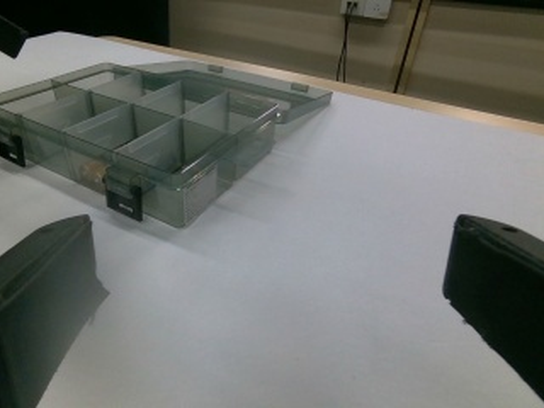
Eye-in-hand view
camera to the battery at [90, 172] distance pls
23.5 cm.
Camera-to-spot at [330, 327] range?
17.8 cm.
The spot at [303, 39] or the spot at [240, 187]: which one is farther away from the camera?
The spot at [303, 39].
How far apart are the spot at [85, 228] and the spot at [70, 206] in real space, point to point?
17.9 cm.
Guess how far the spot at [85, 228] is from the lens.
7.8 cm.
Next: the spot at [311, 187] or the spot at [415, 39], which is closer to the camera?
The spot at [311, 187].
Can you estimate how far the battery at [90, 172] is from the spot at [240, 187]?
10.3 cm.
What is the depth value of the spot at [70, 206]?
23.2 cm.
